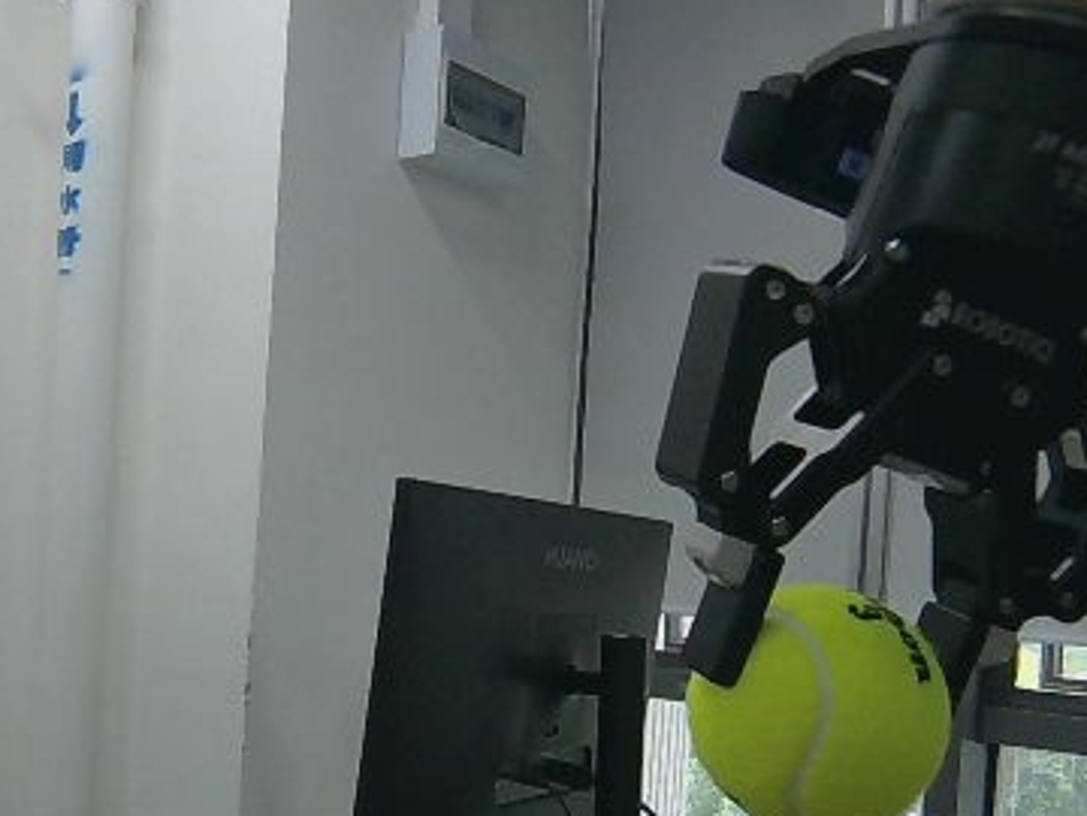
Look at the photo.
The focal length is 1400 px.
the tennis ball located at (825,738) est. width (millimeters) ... 65
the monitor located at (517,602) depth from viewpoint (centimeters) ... 119.1
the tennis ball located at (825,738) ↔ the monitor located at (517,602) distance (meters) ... 0.836
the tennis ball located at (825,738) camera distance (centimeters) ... 35.6
